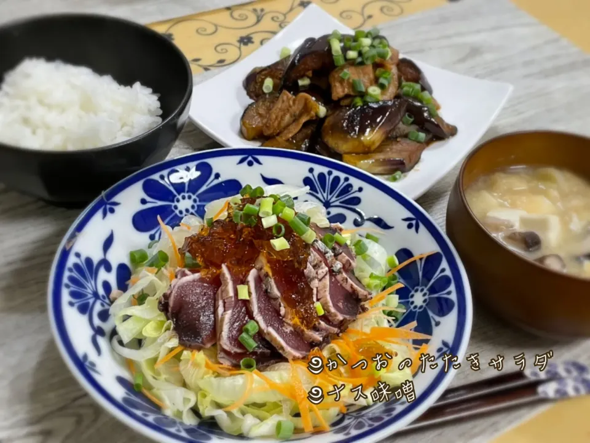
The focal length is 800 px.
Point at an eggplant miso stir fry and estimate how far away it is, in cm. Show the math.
Position in the image: (346, 103)
Opposite edges: (244, 86), (455, 127)
Size in the image = sqrt((455 - 244)^2 + (127 - 86)^2) = 215 px
Physical size ≈ 14.4 cm
Depth = focal length * physical size / size in the image = 800 * 14.4 / 215 = 53.6 cm
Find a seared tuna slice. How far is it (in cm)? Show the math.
Position in the image: (234, 320)
Opposite edges: (222, 264), (246, 355)
Size in the image = sqrt((246 - 222)^2 + (355 - 264)^2) = 94 px
Physical size ≈ 4.3 cm
Depth = focal length * physical size / size in the image = 800 * 4.3 / 94 = 36.6 cm
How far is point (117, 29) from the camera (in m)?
0.495
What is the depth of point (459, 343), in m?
0.367
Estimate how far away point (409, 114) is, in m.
0.546
